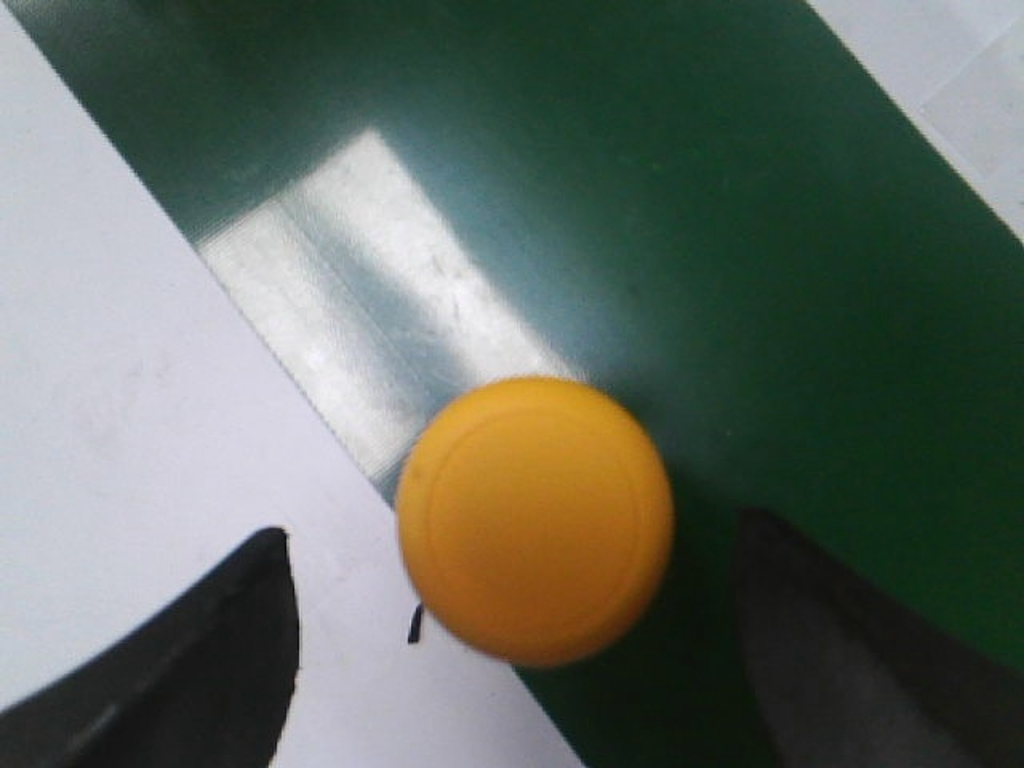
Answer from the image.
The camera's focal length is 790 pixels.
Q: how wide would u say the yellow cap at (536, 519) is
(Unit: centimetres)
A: roughly 4 centimetres
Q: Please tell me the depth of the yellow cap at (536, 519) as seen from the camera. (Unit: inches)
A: roughly 4 inches
